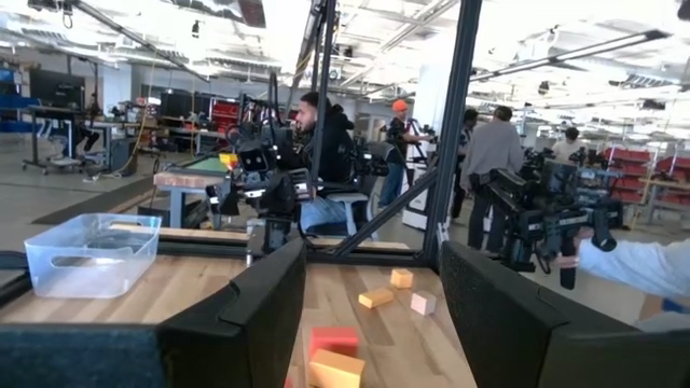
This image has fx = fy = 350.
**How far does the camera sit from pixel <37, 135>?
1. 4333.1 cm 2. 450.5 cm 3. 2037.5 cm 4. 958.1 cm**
2. 450.5 cm

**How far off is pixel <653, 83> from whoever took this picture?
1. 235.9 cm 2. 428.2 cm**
2. 428.2 cm

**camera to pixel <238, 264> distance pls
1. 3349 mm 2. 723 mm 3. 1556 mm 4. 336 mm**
2. 723 mm

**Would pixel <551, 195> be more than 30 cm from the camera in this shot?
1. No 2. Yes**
2. Yes

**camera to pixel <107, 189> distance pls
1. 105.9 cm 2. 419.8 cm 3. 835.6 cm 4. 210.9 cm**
2. 419.8 cm

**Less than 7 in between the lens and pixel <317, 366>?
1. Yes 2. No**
2. No

